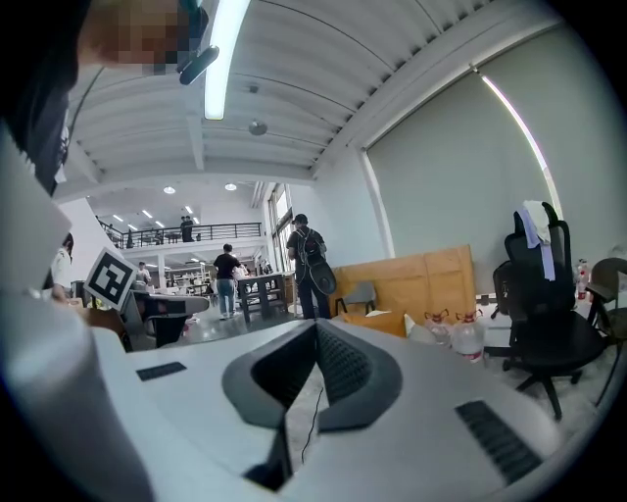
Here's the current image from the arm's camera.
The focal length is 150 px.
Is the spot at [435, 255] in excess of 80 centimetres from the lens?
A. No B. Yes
B
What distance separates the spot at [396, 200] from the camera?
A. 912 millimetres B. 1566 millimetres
B
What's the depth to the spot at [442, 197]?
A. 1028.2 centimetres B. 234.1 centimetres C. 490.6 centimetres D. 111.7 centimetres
D
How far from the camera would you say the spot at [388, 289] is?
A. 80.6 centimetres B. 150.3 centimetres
B
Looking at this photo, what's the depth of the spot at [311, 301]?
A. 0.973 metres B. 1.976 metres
B
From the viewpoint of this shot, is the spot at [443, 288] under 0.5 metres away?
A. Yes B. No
B
